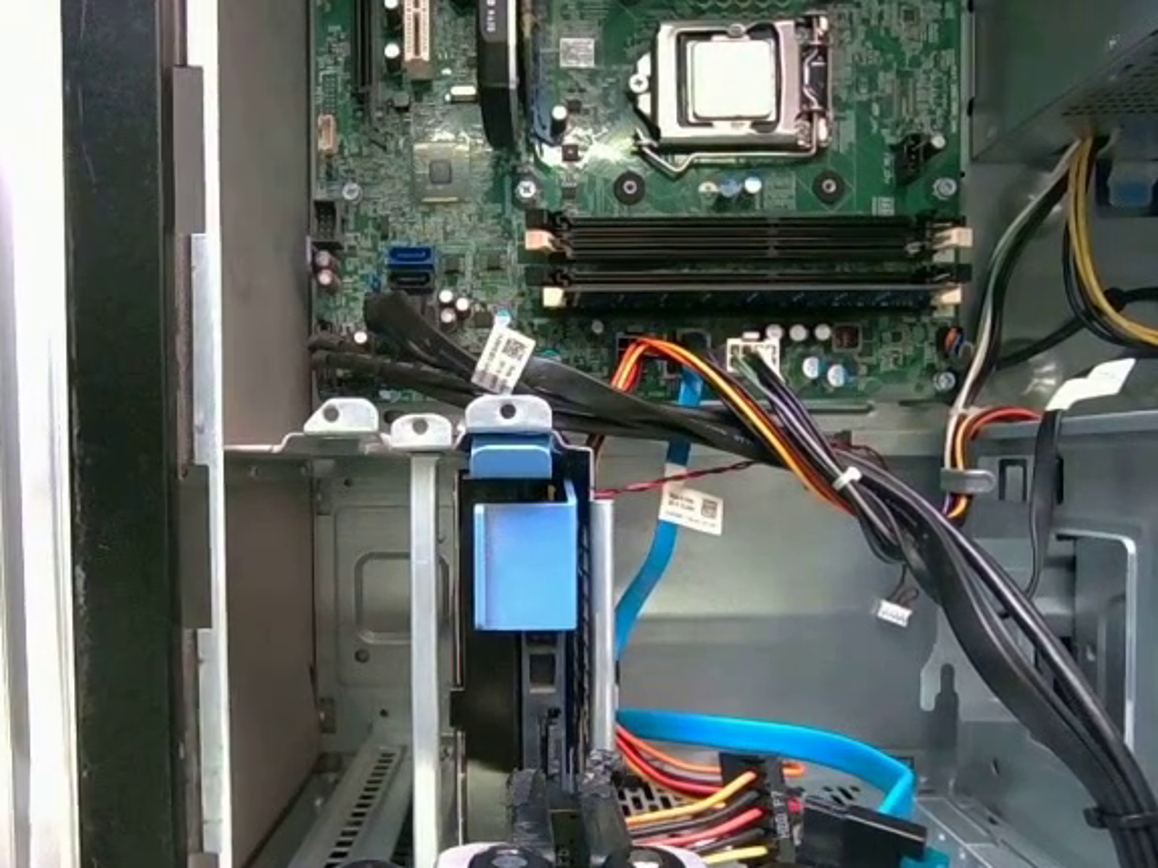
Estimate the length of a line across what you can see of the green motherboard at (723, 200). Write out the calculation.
Actual span ~ 24.1 cm
Edge pixels: (317, 200), (961, 200)
Span in the image = 961 - 317 = 644 px
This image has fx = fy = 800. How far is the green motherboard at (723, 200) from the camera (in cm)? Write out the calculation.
Depth = focal length * actual span / span in the image = 800 * 24.1 / 644 = 29.9 cm
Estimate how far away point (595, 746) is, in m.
0.173
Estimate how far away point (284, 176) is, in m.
0.268
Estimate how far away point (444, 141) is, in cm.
29.9
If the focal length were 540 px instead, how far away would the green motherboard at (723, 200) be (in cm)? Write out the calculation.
Depth = focal length * actual span / span in the image = 540 * 24.1 / 644 = 20.2 cm
